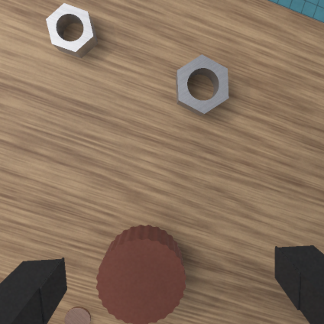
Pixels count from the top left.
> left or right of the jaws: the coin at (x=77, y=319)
left
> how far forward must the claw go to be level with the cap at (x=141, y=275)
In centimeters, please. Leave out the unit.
5.9
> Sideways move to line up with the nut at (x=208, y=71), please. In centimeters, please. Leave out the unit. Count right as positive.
2.6
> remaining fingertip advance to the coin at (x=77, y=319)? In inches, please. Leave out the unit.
3.2
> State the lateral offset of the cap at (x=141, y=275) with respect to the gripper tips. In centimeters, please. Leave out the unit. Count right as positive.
-1.7
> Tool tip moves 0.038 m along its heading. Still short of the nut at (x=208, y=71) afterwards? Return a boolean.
true
